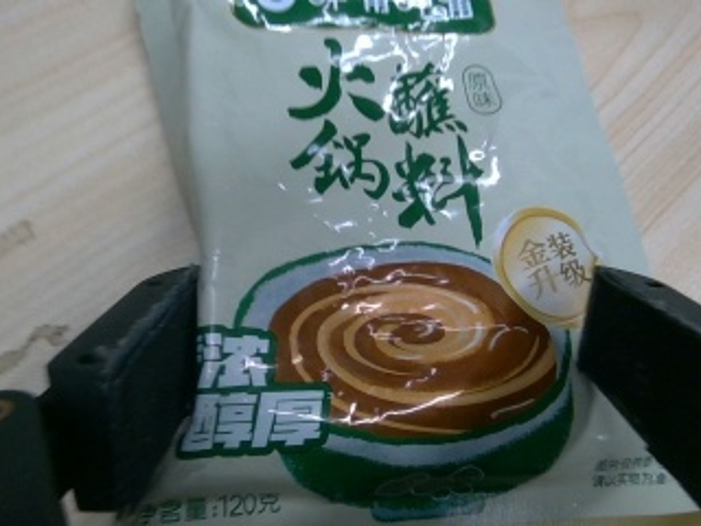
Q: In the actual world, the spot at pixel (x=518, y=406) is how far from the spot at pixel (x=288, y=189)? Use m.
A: 0.060m
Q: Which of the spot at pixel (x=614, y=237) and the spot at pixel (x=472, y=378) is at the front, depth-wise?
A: The spot at pixel (x=472, y=378)
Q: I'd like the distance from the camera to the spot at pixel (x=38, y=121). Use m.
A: 0.124m
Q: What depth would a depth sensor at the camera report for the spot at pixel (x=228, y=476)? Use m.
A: 0.075m
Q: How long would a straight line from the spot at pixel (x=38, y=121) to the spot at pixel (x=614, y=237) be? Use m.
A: 0.154m
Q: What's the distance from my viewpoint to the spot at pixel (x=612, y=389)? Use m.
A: 0.086m
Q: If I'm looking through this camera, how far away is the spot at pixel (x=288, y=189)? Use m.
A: 0.097m
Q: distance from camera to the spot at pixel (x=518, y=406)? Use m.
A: 0.084m
